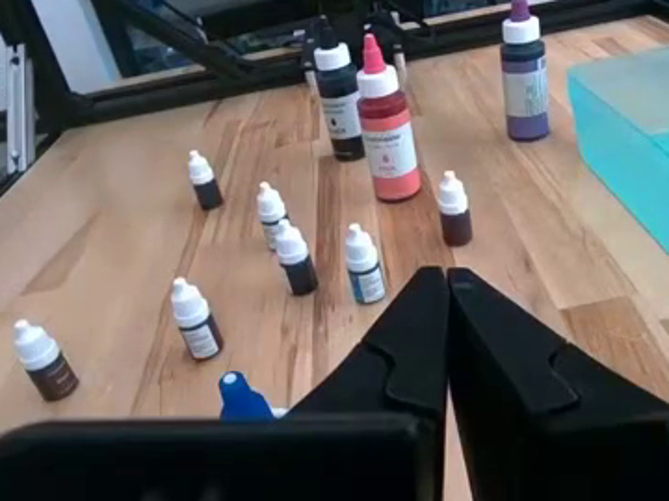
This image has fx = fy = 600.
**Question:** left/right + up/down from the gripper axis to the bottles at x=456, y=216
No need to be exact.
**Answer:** right 3 cm, then down 9 cm

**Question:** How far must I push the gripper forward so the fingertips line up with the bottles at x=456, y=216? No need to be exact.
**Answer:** 25 cm

